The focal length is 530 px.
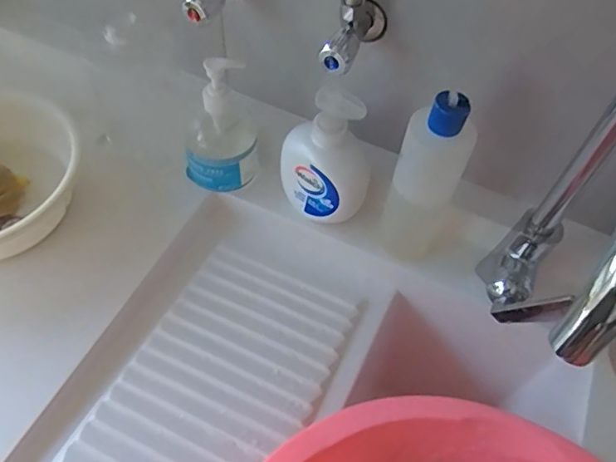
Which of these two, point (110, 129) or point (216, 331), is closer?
point (216, 331)

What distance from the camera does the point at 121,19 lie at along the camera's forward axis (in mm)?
565

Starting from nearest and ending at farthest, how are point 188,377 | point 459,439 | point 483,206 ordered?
point 459,439 < point 188,377 < point 483,206

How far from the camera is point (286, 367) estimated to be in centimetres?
55.4

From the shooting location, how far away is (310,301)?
2.008 feet

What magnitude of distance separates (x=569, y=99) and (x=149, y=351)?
0.502 metres

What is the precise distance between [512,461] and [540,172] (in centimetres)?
29.0

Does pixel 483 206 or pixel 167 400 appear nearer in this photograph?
pixel 167 400

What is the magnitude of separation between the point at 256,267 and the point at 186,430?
20.3cm

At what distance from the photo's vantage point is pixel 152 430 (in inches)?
19.98

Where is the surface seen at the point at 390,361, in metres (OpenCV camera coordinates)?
(0.118, 0.186, 0.753)

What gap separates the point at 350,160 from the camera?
563mm

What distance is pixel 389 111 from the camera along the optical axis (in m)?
0.587

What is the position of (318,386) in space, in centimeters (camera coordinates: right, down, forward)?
(1.1, 16.1, 54.3)

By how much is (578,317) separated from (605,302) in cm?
1.5

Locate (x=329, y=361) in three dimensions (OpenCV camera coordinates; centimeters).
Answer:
(2.3, 13.9, 56.1)

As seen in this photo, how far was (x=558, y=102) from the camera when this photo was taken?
21.03 inches

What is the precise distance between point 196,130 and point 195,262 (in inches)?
6.10

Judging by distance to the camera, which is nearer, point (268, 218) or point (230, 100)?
point (230, 100)

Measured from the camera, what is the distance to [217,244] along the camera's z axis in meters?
0.637

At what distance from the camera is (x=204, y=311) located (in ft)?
1.925

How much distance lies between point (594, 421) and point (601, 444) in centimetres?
2.1

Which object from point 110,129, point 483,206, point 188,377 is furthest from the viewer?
point 110,129
